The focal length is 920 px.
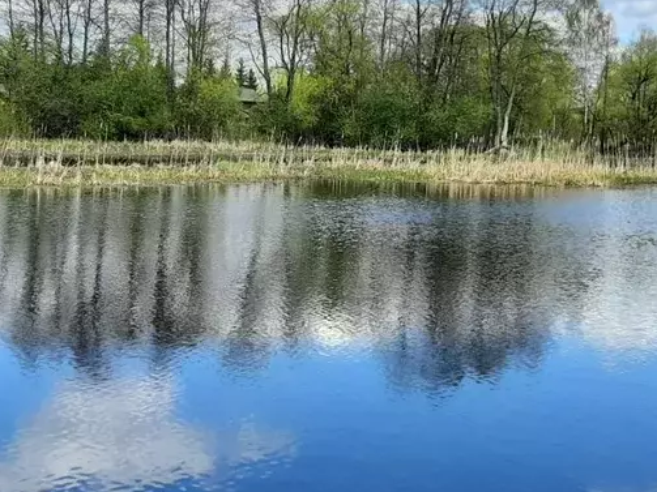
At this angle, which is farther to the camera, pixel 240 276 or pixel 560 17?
pixel 560 17

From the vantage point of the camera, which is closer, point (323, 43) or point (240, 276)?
point (240, 276)

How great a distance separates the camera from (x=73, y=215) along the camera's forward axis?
16.6 m

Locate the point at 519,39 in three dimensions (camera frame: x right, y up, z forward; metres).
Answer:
(9.00, 9.73, 42.52)

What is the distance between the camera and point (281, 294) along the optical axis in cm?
1033

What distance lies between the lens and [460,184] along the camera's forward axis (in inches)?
1068

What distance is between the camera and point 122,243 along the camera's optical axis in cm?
1367

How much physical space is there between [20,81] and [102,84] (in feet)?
11.2

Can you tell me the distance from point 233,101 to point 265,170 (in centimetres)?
1827

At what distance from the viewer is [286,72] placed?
4752 centimetres

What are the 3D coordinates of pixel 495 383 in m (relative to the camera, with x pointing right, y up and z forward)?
(1.30, -1.05, 7.20)

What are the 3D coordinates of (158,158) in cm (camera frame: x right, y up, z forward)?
(-553, 289, 3056)

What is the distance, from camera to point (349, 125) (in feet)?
136

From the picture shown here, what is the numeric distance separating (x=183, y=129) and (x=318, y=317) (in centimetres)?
3464

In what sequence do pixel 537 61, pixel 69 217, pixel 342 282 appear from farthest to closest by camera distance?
1. pixel 537 61
2. pixel 69 217
3. pixel 342 282

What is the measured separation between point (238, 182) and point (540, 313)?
16.8 m

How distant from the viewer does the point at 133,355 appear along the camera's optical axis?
773 centimetres

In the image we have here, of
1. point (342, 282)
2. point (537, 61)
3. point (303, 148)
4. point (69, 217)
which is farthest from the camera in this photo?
point (537, 61)

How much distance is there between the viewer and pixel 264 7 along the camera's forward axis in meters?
44.1

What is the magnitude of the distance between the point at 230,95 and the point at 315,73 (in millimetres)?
4392

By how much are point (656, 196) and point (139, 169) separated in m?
14.3

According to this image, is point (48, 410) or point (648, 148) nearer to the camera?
point (48, 410)

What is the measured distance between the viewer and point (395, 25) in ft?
157
